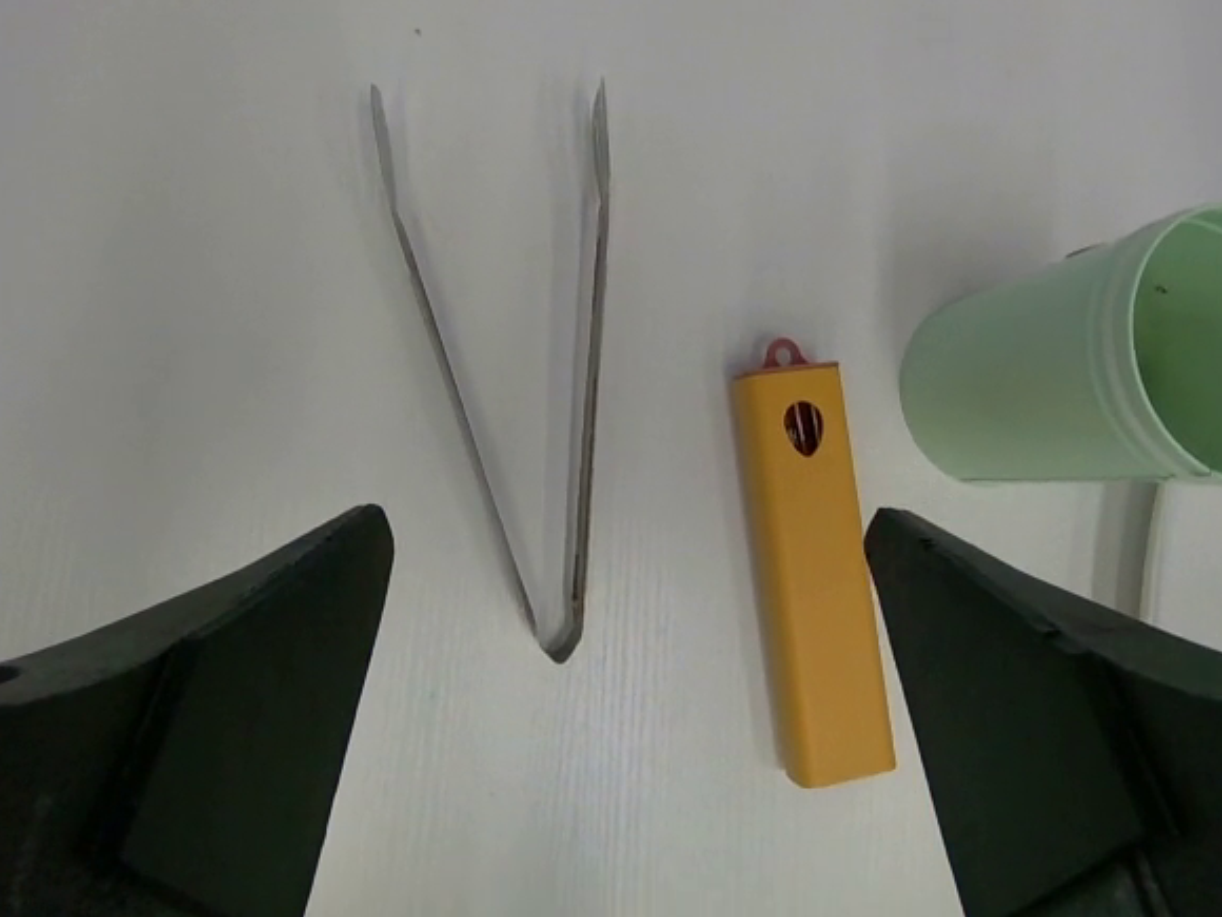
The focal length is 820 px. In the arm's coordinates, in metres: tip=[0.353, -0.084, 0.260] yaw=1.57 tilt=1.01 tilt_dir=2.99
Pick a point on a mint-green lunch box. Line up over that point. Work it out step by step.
Mint-green lunch box: pixel (1107, 355)
Spot straight below the gripper: (520, 527)
Offset right in the image ≈ 0.200 m
Offset up in the image ≈ 0.065 m
Image right, in the arm's axes = (cos(yaw), sin(yaw)) = (cos(1.57), sin(1.57)) = (0.001, 1.000)
Image up, in the arm's axes = (-sin(yaw), cos(yaw)) = (-1.000, 0.001)
Move = offset right * image right + offset up * image up = 0.200 * (0.001, 1.000) + 0.065 * (-1.000, 0.001) = (-0.065, 0.200) m
Goal = tip + move = (0.353, -0.084) + (-0.065, 0.200) = (0.288, 0.116) m
Length of the move = sqrt((-0.065)^2 + 0.200^2) = 0.210 m
Already lined up (within 0.02 m)? 0.210 >= 0.02, so no
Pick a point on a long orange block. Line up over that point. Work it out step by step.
Long orange block: pixel (812, 587)
Spot straight below the gripper: (520, 527)
Offset right in the image ≈ 0.136 m
Offset up in the image ≈ -0.027 m
Image right, in the arm's axes = (cos(yaw), sin(yaw)) = (cos(1.57), sin(1.57)) = (0.001, 1.000)
Image up, in the arm's axes = (-sin(yaw), cos(yaw)) = (-1.000, 0.001)
Move = offset right * image right + offset up * image up = 0.136 * (0.001, 1.000) + (-0.027) * (-1.000, 0.001) = (0.027, 0.136) m
Goal = tip + move = (0.353, -0.084) + (0.027, 0.136) = (0.380, 0.052) m
Length of the move = sqrt(0.027^2 + 0.136^2) = 0.139 m
Already lined up (within 0.02 m)? 0.139 >= 0.02, so no
